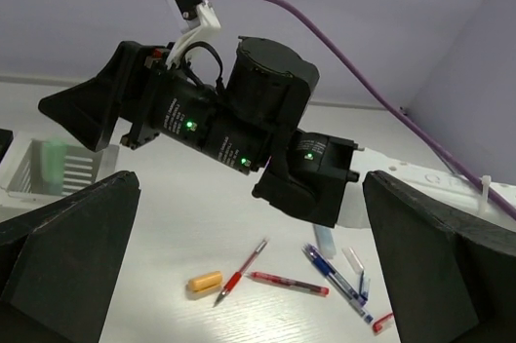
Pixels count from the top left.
Right or left: which way to slide the gripper toward the red pen seen at [237, 276]? -> left
Could you estimate how far the red pen seen at [237, 276] is from the camera? Use cm. Roughly is fine. -> roughly 51 centimetres
